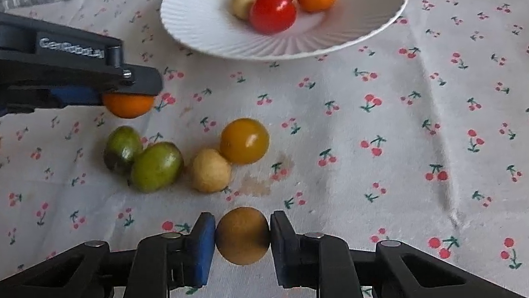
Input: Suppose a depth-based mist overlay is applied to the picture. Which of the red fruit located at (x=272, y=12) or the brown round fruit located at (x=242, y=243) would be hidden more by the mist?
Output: the red fruit
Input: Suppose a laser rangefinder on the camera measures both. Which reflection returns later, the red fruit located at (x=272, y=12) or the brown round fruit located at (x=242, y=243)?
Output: the red fruit
